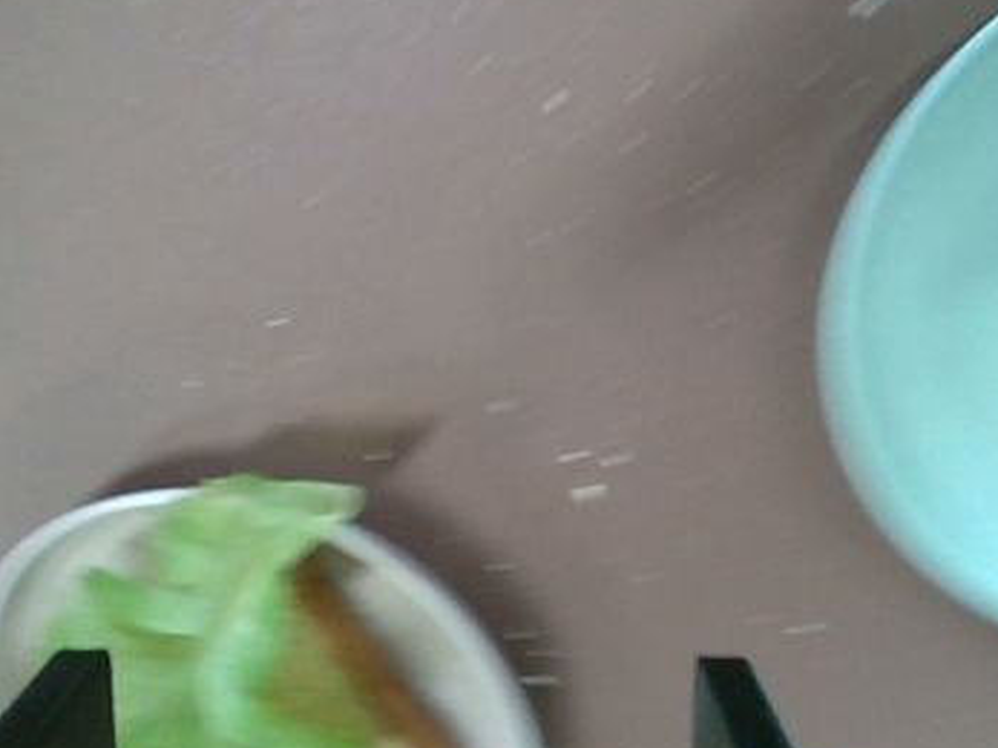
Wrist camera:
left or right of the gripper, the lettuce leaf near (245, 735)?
The lettuce leaf near (245, 735)? left.
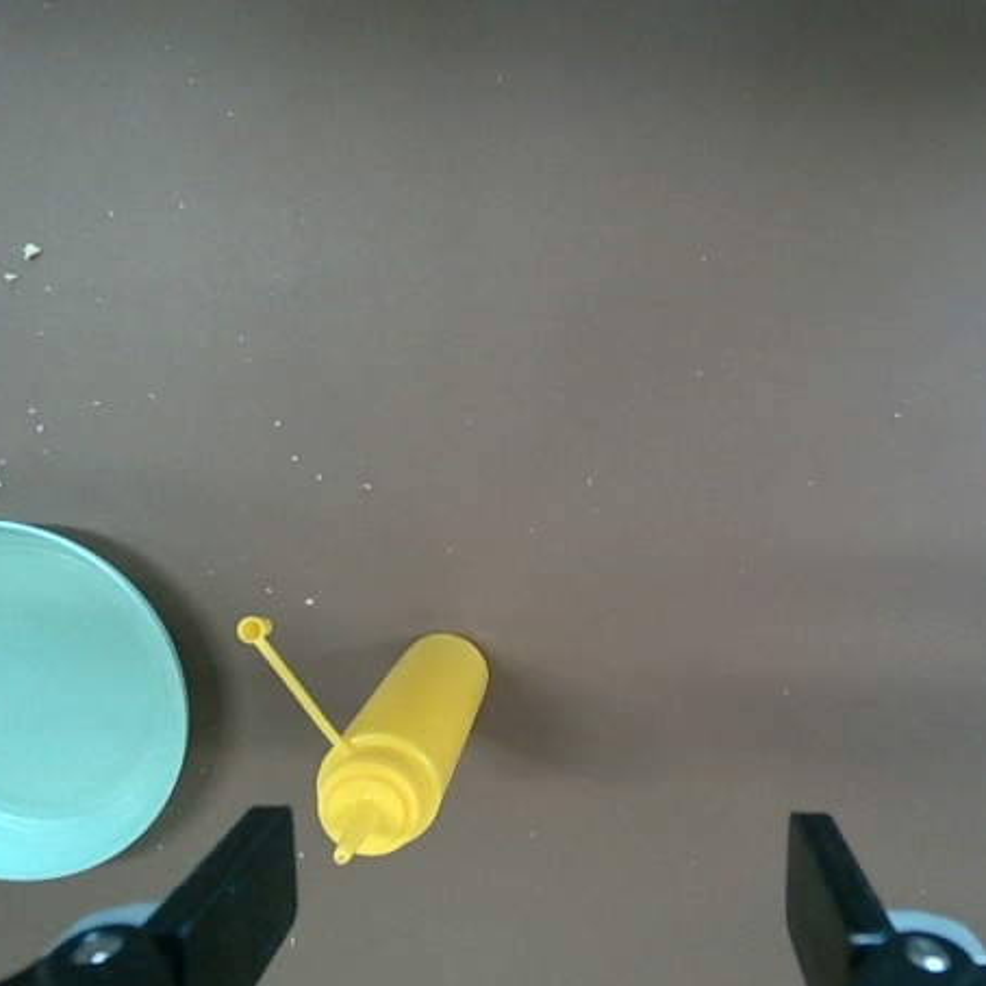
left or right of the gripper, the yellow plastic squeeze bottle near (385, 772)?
The yellow plastic squeeze bottle near (385, 772)? left.
